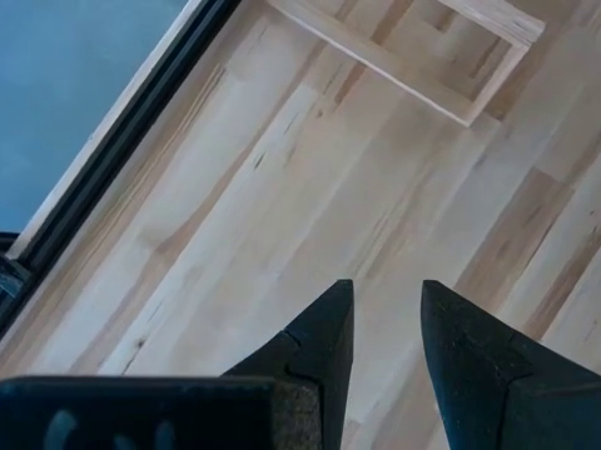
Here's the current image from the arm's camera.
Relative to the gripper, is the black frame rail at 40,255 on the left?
yes

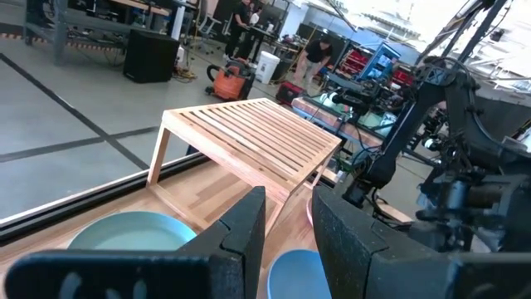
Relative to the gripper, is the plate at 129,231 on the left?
yes

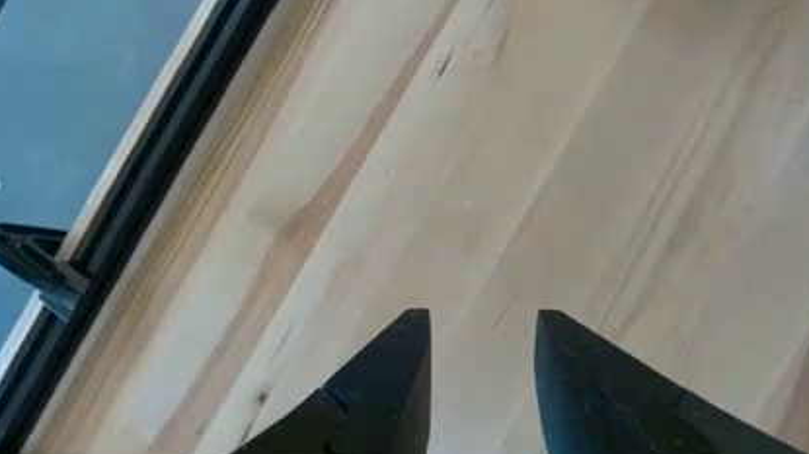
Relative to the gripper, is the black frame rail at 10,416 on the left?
yes

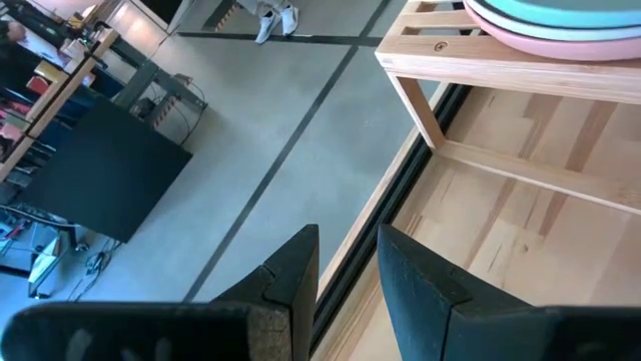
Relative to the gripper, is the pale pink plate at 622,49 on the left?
no

